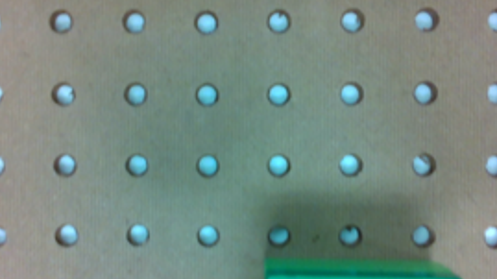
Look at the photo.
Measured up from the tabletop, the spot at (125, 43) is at 0.000 metres.
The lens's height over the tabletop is 0.190 metres.
